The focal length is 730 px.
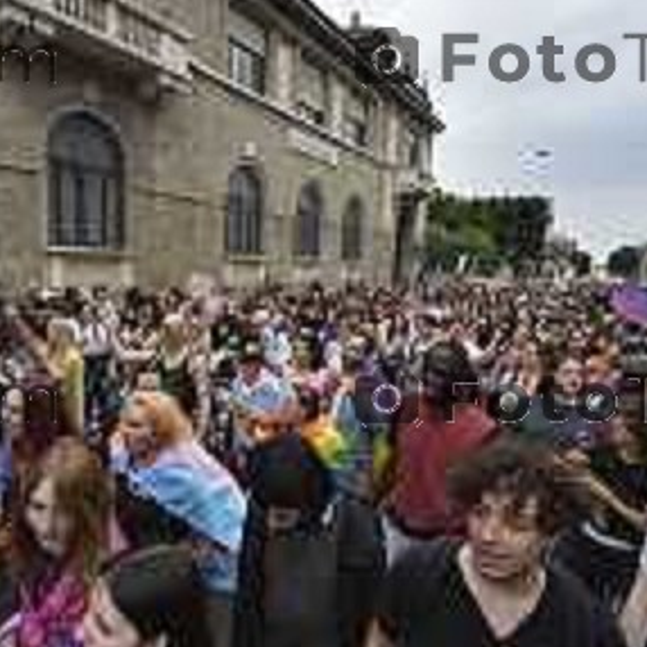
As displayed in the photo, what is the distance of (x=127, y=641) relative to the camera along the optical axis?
1.50 m

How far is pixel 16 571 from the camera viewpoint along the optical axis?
2251 millimetres

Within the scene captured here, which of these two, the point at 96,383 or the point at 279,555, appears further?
the point at 96,383

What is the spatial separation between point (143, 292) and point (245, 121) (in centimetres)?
649

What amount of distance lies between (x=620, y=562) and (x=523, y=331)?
5.52m

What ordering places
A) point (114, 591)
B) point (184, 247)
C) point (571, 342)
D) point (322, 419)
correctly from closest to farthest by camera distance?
point (114, 591)
point (322, 419)
point (571, 342)
point (184, 247)

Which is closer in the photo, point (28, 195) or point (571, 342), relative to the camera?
point (571, 342)

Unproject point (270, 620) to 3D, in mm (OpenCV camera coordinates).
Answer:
(-153, 844, 2041)

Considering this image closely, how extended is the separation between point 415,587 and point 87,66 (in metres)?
12.4

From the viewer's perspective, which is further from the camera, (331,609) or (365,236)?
(365,236)

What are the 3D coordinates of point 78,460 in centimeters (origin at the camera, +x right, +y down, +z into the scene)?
(-71, 40, 204)

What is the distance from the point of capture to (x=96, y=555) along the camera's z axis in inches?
79.0

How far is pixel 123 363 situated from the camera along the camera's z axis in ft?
21.5

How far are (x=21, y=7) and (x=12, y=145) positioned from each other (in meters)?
1.96

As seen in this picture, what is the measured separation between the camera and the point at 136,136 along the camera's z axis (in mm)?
13715

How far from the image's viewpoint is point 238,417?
4.91 metres

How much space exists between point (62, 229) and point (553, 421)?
10.3m

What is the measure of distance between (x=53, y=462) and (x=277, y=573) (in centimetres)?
72

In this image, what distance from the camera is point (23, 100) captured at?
438 inches

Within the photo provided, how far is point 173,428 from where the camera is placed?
2.76 m

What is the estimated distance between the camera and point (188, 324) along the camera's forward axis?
5780 millimetres

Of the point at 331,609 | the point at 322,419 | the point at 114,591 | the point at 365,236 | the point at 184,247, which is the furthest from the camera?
the point at 365,236

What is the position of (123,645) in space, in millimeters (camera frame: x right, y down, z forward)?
(-428, 688, 1506)
